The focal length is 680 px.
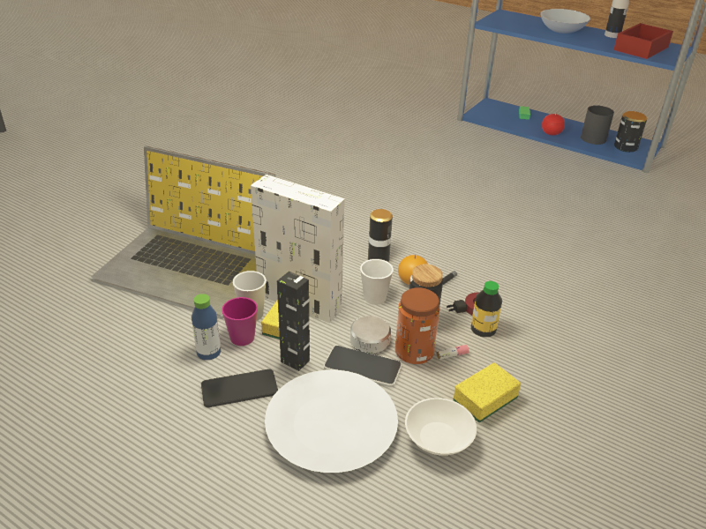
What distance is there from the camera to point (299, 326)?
1294 millimetres

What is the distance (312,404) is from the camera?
1.285 meters

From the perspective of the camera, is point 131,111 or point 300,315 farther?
point 131,111

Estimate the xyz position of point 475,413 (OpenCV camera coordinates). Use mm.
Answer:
(226, 274, 1261)

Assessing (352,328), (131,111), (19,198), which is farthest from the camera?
(131,111)

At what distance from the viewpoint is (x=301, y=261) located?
4.659 ft

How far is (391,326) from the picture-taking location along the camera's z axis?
1.474 metres

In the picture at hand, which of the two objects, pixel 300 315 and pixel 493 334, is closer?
pixel 300 315

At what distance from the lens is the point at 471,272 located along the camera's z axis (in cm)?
163.9

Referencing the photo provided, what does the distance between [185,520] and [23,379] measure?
1.563ft

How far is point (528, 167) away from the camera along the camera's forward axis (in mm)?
2079

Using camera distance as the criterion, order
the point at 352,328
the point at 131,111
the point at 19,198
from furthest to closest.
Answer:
the point at 131,111, the point at 19,198, the point at 352,328

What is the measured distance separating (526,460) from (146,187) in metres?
1.090

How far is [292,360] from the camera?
135.1cm

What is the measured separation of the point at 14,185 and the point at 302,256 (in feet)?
3.277

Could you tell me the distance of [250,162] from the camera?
2057mm

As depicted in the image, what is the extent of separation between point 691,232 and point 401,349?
37.37 inches

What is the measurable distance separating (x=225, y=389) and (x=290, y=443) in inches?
7.24

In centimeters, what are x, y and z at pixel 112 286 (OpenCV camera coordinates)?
(-54.5, 4.9, 154.9)

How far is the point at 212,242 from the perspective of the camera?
168.5cm

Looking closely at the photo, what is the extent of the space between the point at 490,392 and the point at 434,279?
25.4 centimetres

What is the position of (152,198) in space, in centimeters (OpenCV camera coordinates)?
(-49.8, -16.3, 169.6)

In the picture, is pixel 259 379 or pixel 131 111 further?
pixel 131 111
